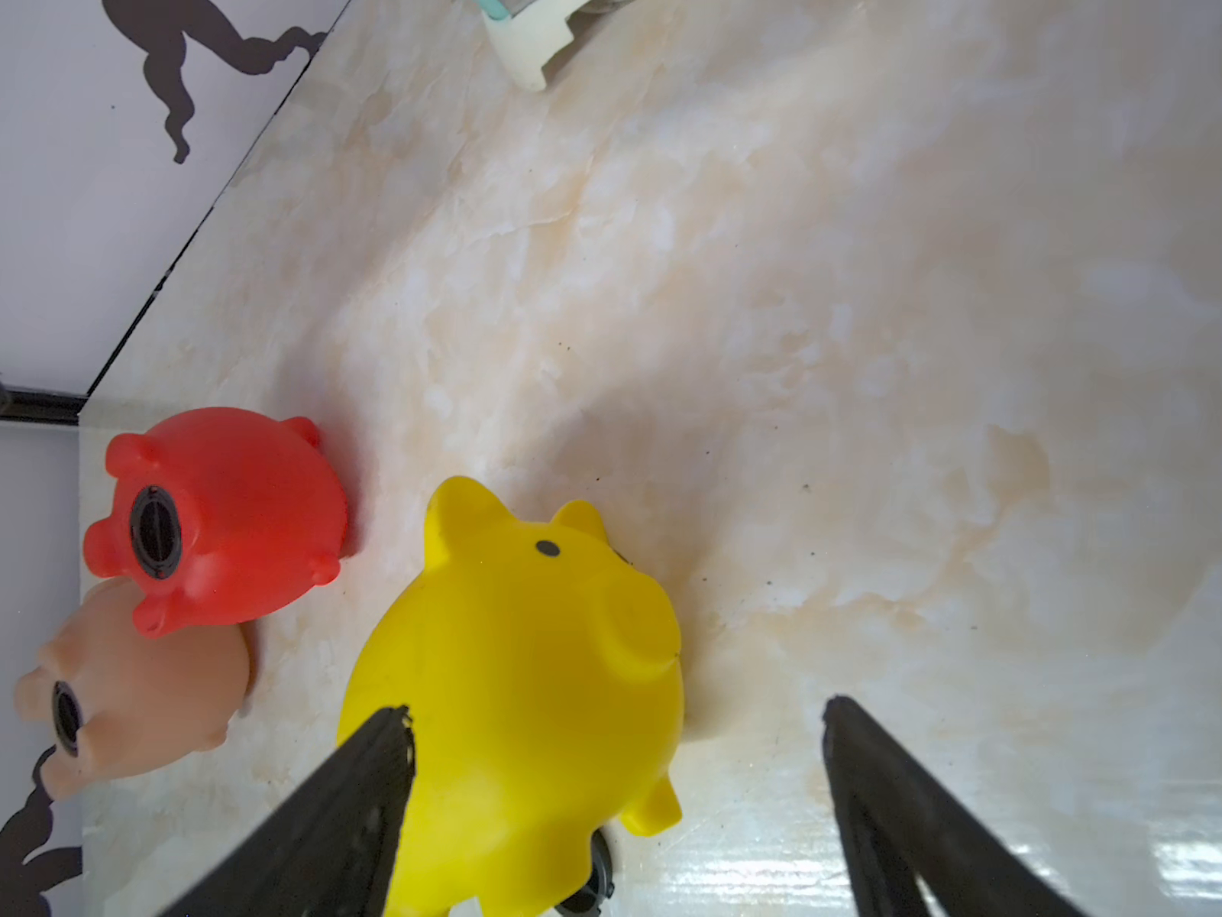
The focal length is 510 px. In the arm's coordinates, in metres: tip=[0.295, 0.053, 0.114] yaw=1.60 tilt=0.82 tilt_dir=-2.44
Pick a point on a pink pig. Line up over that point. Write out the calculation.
Pink pig: at (137, 698)
Spot straight below the gripper: (783, 635)
Gap right in the image ≈ -0.362 m
Gap up in the image ≈ -0.064 m
Image right, in the arm's axes = (cos(yaw), sin(yaw)) = (cos(1.60), sin(1.60)) = (-0.029, 1.000)
Image up, in the arm's axes = (-sin(yaw), cos(yaw)) = (-1.000, -0.029)
Move = gap right × image right + gap up × image up = -0.362 × (-0.029, 1.000) + (-0.064) × (-1.000, -0.029) = (0.074, -0.360) m
New position = tip + move = (0.295, 0.053) + (0.074, -0.360) = (0.369, -0.307) m
Distance to move = √(0.074² + (-0.360)²) = 0.368 m
Lined up before the move (within 0.02 m)? 0.368 ≥ 0.02, so no
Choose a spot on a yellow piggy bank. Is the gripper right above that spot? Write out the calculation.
Yellow piggy bank: at (523, 647)
Spot straight below the gripper: (783, 635)
Gap right in the image ≈ -0.043 m
Gap up in the image ≈ 0.005 m, ignoring height (the point only appears below the landing spot because of the viewpoint)
Image right, in the arm's axes = (cos(yaw), sin(yaw)) = (cos(1.60), sin(1.60)) = (-0.029, 1.000)
Image up, in the arm's axes = (-sin(yaw), cos(yaw)) = (-1.000, -0.029)
Move = gap right × image right + gap up × image up = -0.043 × (-0.029, 1.000) + 0.005 × (-1.000, -0.029) = (-0.004, -0.043) m
New position = tip + move = (0.295, 0.053) + (-0.004, -0.043) = (0.291, 0.010) m
Distance to move = √((-0.004)² + (-0.043)²) = 0.043 m
Lined up (within 0.02 m)? 0.043 ≥ 0.02, so no
